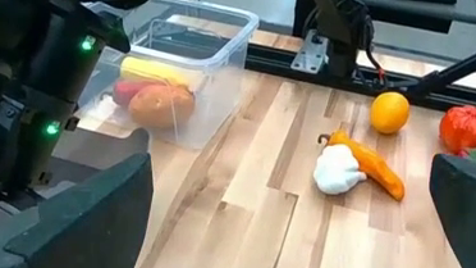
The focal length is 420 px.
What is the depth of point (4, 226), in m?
0.067
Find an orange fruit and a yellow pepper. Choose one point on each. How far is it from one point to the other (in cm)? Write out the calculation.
Orange fruit: pixel (390, 105), depth ≈ 62.3 cm
Yellow pepper: pixel (374, 166), depth ≈ 53.4 cm
Gap in the image plane ≈ 9.1 cm
Depth gap = 62.3 - 53.4 = 8.9 cm
Straight-line distance = sqrt(gap in the image plane^2 + depth gap^2) = sqrt(9.1^2 + 8.9^2) = 12.7 cm
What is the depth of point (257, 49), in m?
0.825
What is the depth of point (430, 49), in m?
2.788
